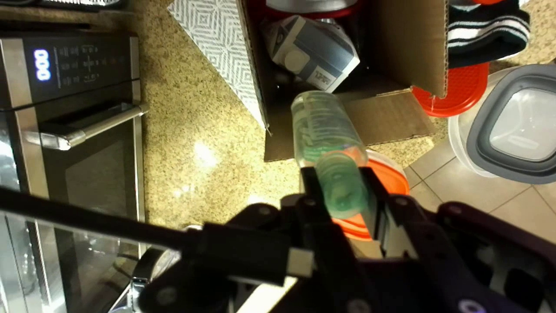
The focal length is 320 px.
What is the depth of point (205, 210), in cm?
71.0
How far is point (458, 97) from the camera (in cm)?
48.6
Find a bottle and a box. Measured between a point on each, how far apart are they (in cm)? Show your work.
Bottle: at (325, 134), depth ≈ 17.6 cm
Box: at (402, 54), depth ≈ 35.7 cm
Gap across the image ≈ 15.1 cm
Depth gap = 35.7 - 17.6 = 18.1 cm
Total distance = sqrt(gap across the image^2 + depth gap^2) = sqrt(15.1^2 + 18.1^2) = 23.6 cm
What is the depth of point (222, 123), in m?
0.64
